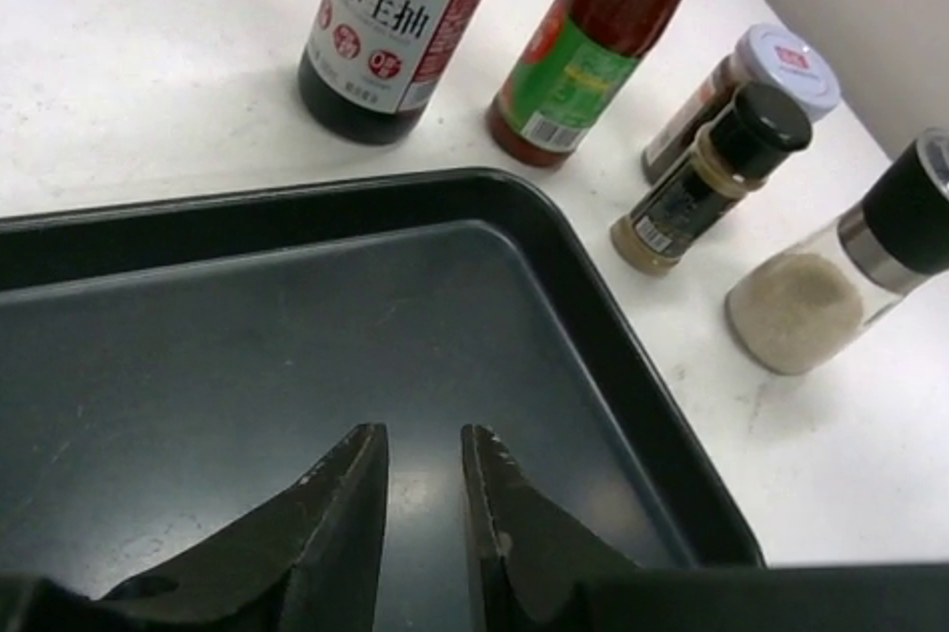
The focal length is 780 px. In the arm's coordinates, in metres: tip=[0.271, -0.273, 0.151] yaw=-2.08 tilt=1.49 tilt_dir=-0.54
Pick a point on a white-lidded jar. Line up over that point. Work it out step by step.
White-lidded jar: at (769, 55)
Going straight down, the gripper lands at: (258, 626)
Error right in the picture ≈ 0.202 m
Error up in the picture ≈ 0.286 m
Picture right, in the arm's axes = (cos(yaw), sin(yaw)) = (cos(-2.08), sin(-2.08)) = (-0.487, -0.873)
Picture up, in the arm's axes = (-sin(yaw), cos(yaw)) = (0.873, -0.487)
Move = error right × picture right + error up × picture up = 0.202 × (-0.487, -0.873) + 0.286 × (0.873, -0.487) = (0.151, -0.316) m
Goal = tip + move = (0.271, -0.273) + (0.151, -0.316) = (0.422, -0.589) m
Distance to move = √(0.151² + (-0.316)²) = 0.350 m
Lined up before the move (within 0.02 m)? 0.350 ≥ 0.02, so no
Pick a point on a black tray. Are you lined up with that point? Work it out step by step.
Black tray: at (67, 395)
Going straight down, the gripper lands at: (258, 626)
Error right in the picture ≈ -0.076 m
Error up in the picture ≈ 0.069 m
Picture right, in the arm's axes = (cos(yaw), sin(yaw)) = (cos(-2.08), sin(-2.08)) = (-0.487, -0.873)
Picture up, in the arm's axes = (-sin(yaw), cos(yaw)) = (0.873, -0.487)
Move = error right × picture right + error up × picture up = -0.076 × (-0.487, -0.873) + 0.069 × (0.873, -0.487) = (0.097, 0.033) m
Goal = tip + move = (0.271, -0.273) + (0.097, 0.033) = (0.368, -0.240) m
Distance to move = √(0.097² + 0.033²) = 0.102 m
Lined up (within 0.02 m)? 0.102 ≥ 0.02, so no
